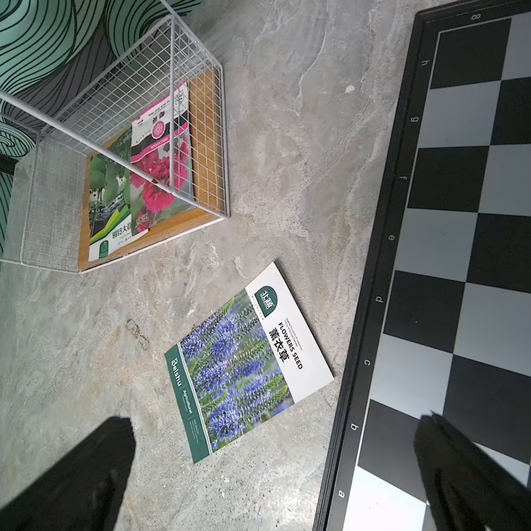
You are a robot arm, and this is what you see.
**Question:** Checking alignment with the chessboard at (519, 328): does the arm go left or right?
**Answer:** right

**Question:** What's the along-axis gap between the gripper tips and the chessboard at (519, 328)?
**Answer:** 6.8 centimetres

